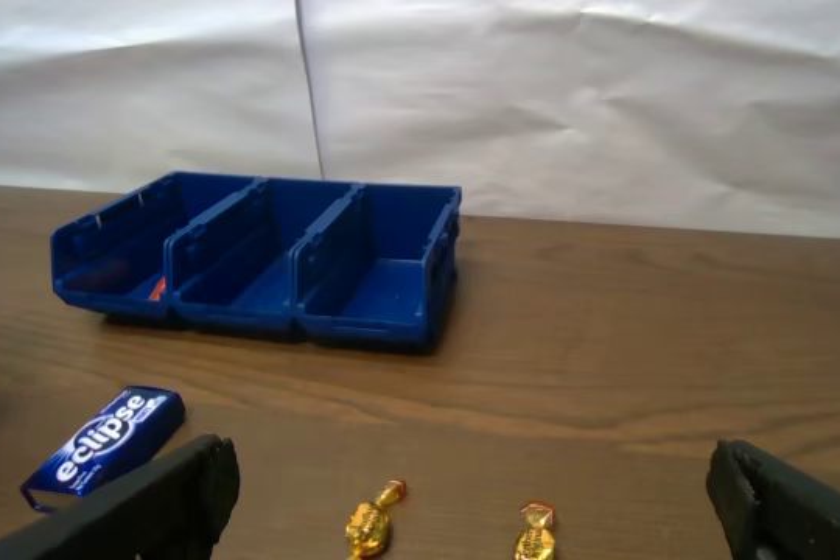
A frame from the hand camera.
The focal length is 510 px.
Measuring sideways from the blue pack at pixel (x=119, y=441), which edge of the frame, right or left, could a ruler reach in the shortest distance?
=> left
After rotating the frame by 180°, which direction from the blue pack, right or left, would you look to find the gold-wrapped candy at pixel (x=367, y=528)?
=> left
